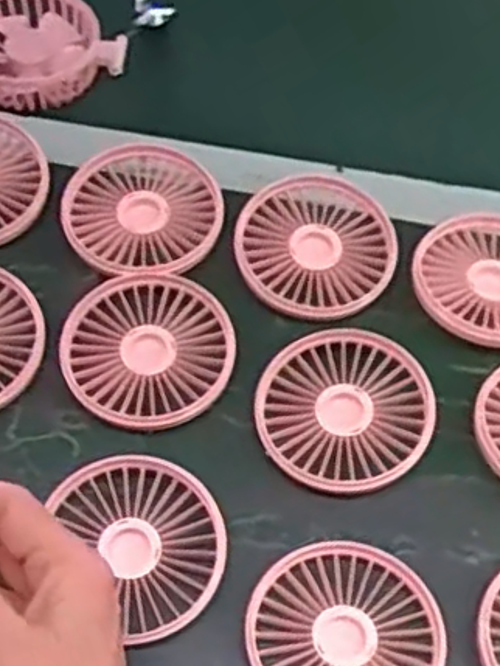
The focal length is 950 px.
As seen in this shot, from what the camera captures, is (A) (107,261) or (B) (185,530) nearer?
(B) (185,530)

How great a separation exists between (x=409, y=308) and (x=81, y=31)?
29.4 cm

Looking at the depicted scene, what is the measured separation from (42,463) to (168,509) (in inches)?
2.79

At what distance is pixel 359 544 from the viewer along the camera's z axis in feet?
1.454

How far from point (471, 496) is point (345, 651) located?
10.7 cm

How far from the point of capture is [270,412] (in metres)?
0.482

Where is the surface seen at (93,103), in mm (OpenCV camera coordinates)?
(-118, -172, 733)

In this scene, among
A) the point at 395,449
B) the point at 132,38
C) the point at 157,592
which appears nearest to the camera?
the point at 157,592

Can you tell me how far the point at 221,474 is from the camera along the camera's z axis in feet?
1.547

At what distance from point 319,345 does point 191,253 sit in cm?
8.7

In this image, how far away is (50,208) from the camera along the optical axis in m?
0.533

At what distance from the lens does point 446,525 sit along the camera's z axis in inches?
18.09

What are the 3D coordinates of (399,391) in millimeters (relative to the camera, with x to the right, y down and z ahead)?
(76, 30, 484)

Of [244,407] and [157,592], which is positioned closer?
[157,592]

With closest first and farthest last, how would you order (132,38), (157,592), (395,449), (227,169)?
(157,592), (395,449), (227,169), (132,38)

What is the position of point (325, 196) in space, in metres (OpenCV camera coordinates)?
(0.043, -0.077, 0.553)

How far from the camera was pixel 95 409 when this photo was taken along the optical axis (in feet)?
1.563

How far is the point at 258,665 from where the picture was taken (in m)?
0.409

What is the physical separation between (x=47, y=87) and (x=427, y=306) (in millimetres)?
279

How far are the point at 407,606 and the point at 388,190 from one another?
266 mm

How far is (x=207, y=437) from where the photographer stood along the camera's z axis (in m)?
0.483

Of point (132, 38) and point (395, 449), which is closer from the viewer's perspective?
point (395, 449)

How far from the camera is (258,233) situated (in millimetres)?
535
